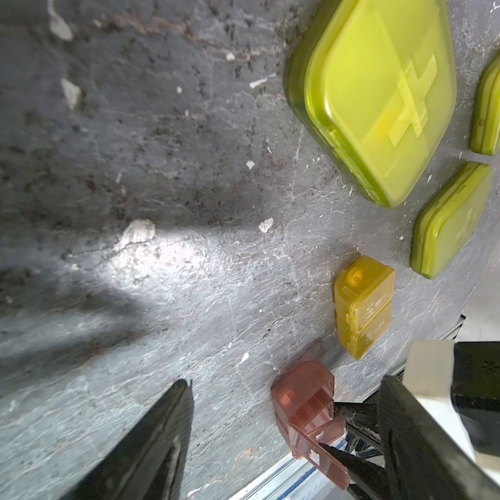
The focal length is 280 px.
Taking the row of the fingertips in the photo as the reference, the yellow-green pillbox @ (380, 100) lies above it.
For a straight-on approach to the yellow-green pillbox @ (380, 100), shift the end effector 4 centimeters right and 8 centimeters up.
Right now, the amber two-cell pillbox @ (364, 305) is 8 centimeters from the gripper tips.
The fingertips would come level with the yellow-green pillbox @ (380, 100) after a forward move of 5 centimeters.
